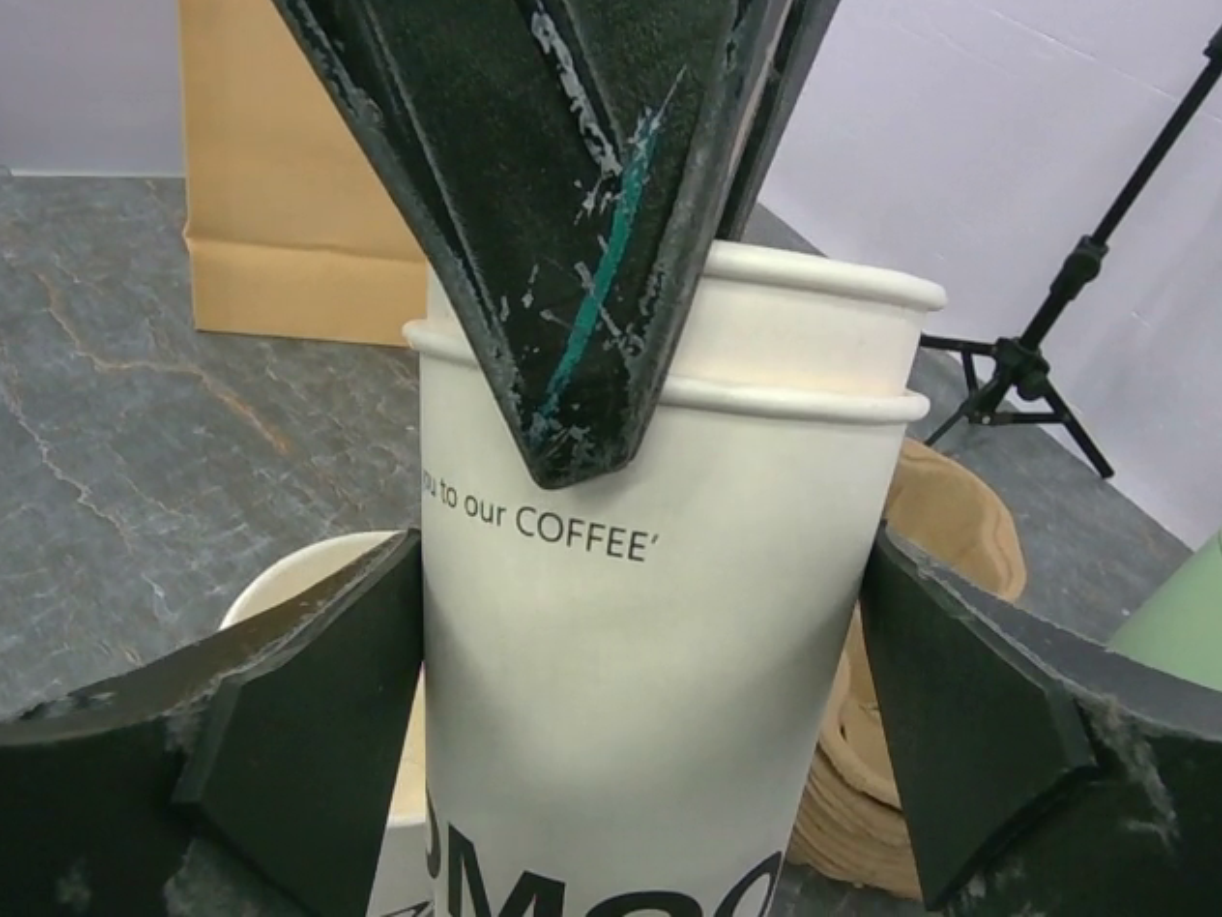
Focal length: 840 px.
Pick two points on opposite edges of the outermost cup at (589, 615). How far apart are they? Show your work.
Real size ≈ 6.5 cm
Endpoints: (427, 618), (850, 611)
Size in pixels = sqrt((850 - 427)^2 + (618 - 611)^2) = 423 px
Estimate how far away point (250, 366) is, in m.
0.45
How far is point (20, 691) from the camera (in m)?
0.29
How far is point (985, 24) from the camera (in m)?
0.67
